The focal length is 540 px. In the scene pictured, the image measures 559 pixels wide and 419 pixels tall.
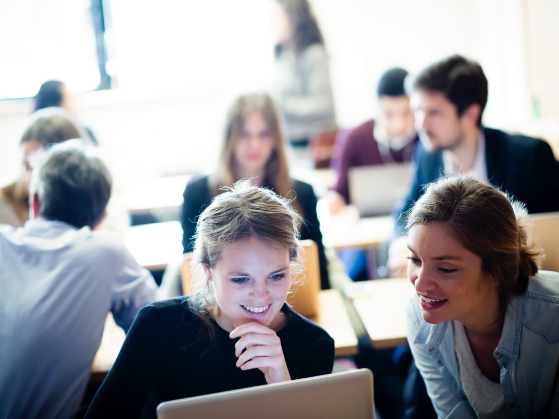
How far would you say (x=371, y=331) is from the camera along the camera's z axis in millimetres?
1654

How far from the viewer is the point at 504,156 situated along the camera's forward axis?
233 centimetres

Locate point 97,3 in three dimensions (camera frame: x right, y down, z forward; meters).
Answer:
(-1.58, -1.79, 4.64)

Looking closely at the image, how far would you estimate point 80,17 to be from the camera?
4.67 metres

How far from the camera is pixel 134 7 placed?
15.5ft

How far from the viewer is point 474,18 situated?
5.02 meters

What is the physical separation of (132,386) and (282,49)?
4.13m

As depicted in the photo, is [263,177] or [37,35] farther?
[37,35]

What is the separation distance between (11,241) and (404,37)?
4310 millimetres

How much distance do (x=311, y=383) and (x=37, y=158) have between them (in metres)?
1.80

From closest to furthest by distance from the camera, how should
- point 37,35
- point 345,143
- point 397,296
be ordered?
point 397,296, point 345,143, point 37,35

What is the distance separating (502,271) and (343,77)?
13.3 ft

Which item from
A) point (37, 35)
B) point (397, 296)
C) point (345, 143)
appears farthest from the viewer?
point (37, 35)

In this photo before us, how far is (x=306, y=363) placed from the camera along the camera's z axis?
133cm

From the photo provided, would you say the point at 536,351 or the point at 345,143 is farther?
the point at 345,143

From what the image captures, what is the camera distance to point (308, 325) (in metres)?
1.38

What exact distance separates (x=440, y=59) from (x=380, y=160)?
126cm

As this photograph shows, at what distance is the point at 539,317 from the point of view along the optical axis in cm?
129

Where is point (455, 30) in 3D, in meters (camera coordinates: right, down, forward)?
(1.65, -1.68, 5.04)

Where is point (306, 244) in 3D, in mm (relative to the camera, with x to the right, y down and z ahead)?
(87, 114, 1727)

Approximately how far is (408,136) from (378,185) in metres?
0.61

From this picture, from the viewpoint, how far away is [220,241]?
1.29 metres
